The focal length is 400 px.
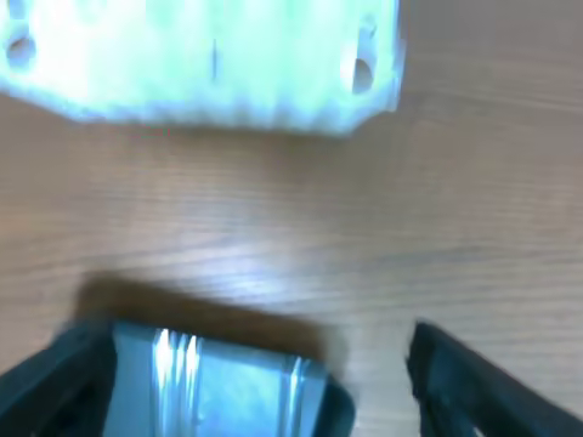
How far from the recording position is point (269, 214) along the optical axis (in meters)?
0.26

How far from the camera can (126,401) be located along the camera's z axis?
10.28 inches

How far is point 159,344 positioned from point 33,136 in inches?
6.31

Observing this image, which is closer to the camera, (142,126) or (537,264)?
(142,126)

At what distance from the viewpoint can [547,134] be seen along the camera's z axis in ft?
0.90

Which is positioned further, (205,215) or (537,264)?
(537,264)

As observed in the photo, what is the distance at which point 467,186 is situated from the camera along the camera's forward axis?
0.899 ft

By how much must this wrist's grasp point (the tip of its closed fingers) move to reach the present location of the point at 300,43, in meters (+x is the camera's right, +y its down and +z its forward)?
(0.011, -0.107, 0.074)

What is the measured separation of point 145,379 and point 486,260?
24.5 cm

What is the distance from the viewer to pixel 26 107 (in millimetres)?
245

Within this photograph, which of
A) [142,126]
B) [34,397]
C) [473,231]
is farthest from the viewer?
[473,231]

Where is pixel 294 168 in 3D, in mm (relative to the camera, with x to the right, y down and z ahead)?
(1, -33, 263)

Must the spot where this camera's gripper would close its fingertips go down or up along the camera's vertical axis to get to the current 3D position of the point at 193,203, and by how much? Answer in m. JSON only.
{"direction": "up", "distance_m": 0.041}

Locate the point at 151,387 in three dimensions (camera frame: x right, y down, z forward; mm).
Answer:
(-96, 115, 262)

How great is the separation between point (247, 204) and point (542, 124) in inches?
7.93

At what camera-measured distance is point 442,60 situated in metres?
0.27

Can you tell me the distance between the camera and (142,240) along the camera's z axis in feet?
0.85

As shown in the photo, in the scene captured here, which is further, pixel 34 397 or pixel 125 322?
pixel 125 322

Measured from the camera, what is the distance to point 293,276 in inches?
10.54

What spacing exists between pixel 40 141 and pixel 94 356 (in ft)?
0.72

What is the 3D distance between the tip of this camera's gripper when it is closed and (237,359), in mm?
183

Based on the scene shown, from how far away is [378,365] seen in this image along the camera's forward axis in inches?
10.91

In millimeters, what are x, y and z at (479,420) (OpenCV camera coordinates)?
(32, 34, 69)

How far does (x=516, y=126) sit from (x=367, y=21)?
0.15m

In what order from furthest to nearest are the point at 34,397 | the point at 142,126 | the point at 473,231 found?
the point at 473,231
the point at 142,126
the point at 34,397

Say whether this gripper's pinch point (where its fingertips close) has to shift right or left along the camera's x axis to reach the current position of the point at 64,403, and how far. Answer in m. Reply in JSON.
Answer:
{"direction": "left", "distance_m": 0.036}

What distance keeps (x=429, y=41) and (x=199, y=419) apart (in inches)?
11.58
